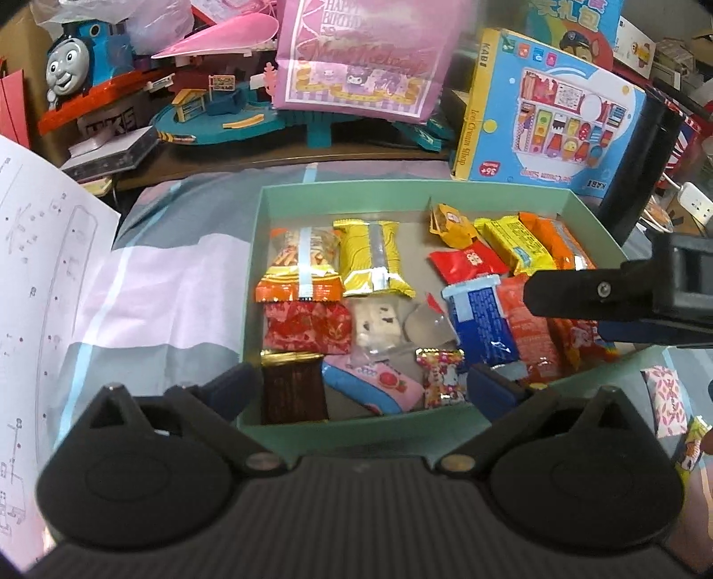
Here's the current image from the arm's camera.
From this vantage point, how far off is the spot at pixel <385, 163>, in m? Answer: approx. 0.459m
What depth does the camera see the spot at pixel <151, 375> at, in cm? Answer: approx. 22.1cm
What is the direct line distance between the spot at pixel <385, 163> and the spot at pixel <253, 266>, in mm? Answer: approx. 296mm
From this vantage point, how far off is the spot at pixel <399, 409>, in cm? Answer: approx. 20.7cm
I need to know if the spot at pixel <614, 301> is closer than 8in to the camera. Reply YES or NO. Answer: YES
